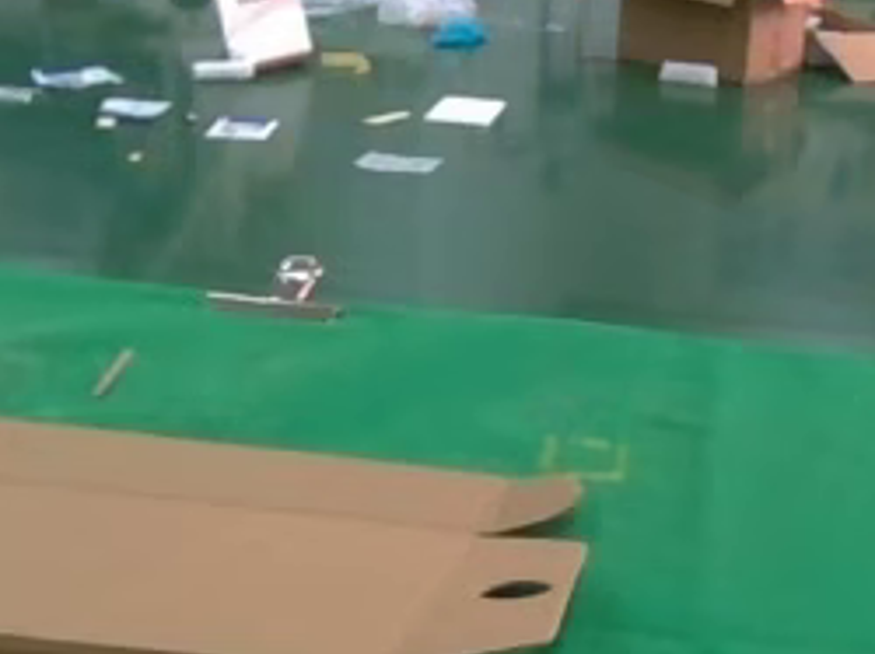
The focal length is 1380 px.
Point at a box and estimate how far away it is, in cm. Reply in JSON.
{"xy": [726, 8], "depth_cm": 406.5}
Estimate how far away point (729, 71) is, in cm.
414.4
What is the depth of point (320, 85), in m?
3.865
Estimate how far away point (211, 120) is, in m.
3.538
